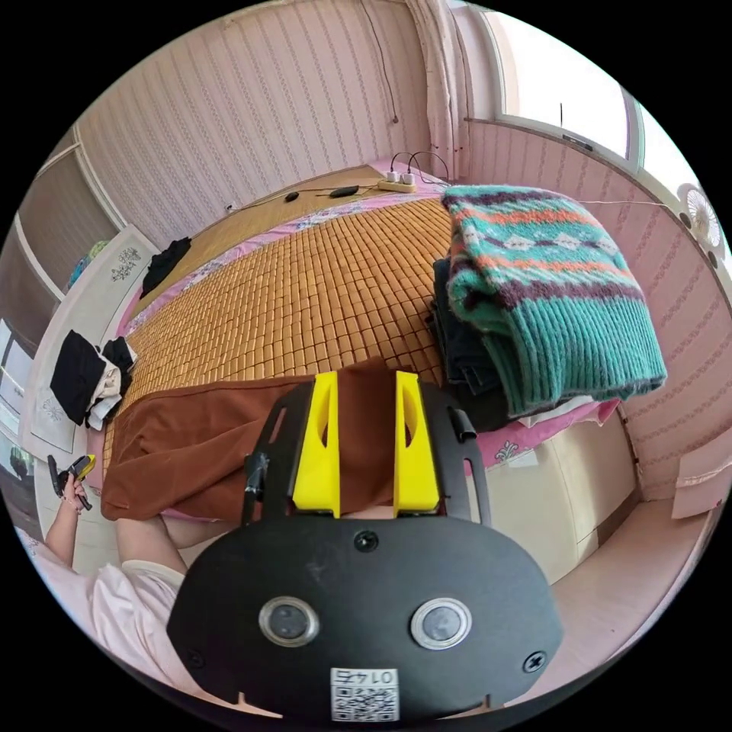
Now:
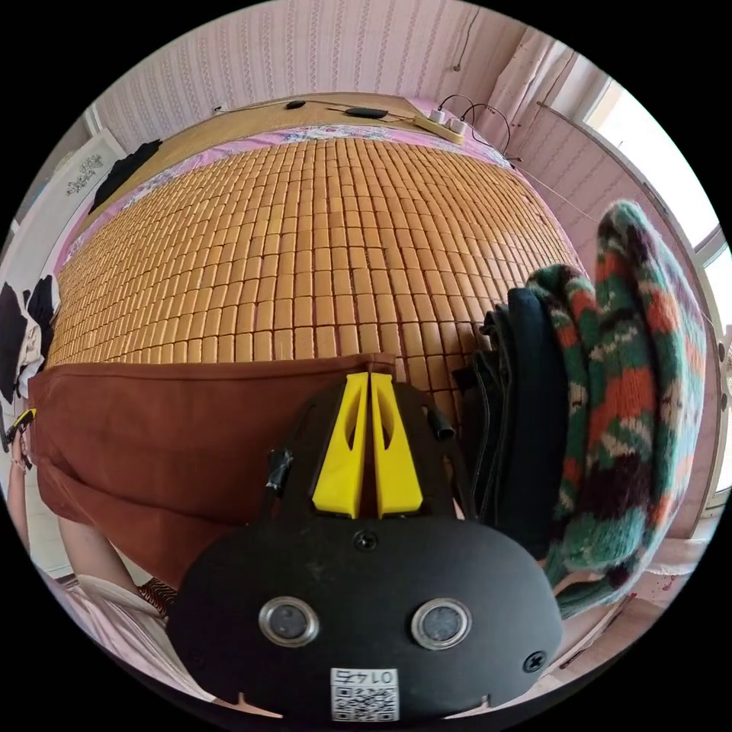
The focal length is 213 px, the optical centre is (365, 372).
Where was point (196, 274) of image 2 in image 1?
[270, 314]
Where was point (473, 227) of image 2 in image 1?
[428, 247]
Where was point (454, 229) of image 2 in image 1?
[415, 253]
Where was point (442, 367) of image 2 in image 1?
[419, 321]
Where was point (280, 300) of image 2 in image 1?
[324, 314]
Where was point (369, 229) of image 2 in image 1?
[364, 270]
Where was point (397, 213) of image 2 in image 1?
[379, 256]
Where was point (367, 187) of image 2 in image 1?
[357, 247]
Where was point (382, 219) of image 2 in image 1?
[370, 263]
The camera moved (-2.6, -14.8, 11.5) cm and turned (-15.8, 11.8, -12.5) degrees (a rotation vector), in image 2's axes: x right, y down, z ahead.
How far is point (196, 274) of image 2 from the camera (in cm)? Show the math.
Match in image 1: (270, 314)
Lens distortion: too large to triangulate
Depth by eye ≈ 19.0 cm
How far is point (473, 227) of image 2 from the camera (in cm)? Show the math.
Match in image 1: (428, 247)
Lens distortion: too large to triangulate
Depth by eye ≈ 23.8 cm
